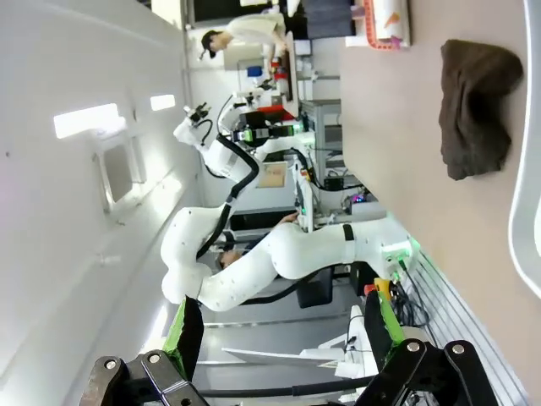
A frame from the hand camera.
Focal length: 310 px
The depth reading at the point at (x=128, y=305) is 2.77 meters.
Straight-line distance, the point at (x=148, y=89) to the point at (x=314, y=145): 2.63 meters.
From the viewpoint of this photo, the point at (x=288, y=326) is 3.63 meters away.
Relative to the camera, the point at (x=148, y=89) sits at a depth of 3.61 meters.
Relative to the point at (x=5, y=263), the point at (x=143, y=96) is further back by 2.12 meters.
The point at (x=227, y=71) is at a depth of 5.36 meters.
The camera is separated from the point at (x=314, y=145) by 2.17 meters.
